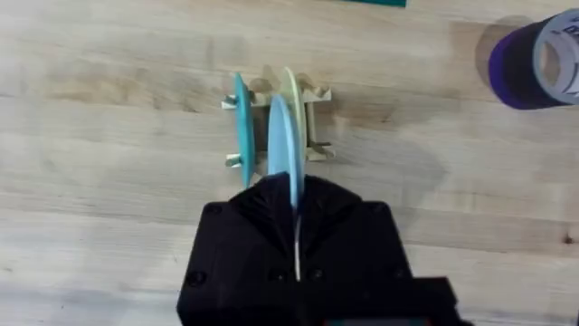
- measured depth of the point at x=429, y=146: 40.3 centimetres
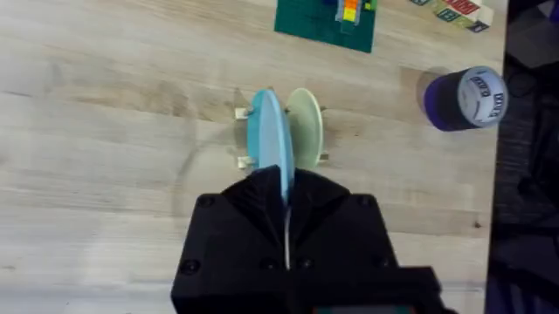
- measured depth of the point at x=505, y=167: 175.9 centimetres
